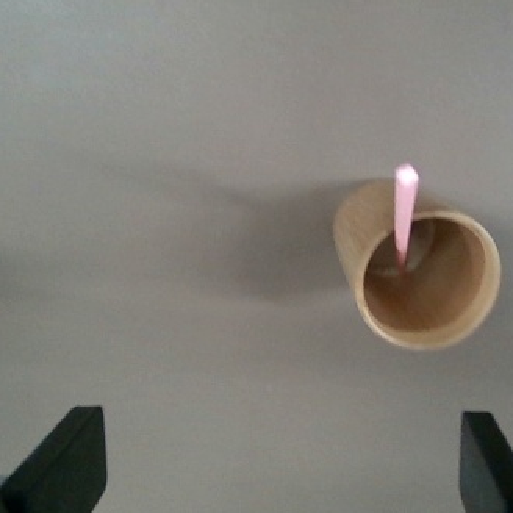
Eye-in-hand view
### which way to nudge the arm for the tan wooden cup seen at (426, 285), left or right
Right

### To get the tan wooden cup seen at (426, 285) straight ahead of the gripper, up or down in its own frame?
Down

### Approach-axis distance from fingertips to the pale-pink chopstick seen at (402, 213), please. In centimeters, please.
13.1 cm

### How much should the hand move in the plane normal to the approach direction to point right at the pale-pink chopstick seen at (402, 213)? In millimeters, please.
Right: 48 mm, up: 40 mm

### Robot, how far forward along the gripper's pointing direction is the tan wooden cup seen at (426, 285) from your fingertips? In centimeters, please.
24.8 cm

